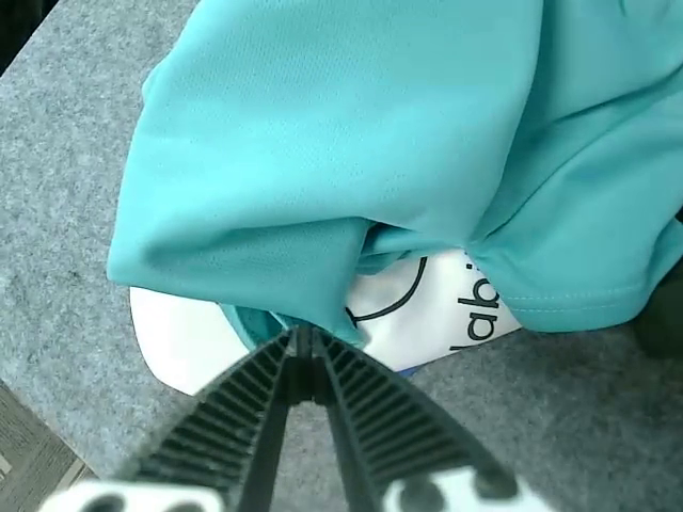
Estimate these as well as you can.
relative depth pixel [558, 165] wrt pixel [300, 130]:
1.6 in
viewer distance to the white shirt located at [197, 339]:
9.9 in
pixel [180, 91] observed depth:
6.5 in
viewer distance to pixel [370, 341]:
8.5 in
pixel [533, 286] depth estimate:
8.2 in
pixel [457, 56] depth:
6.1 in
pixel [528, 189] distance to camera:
7.8 in
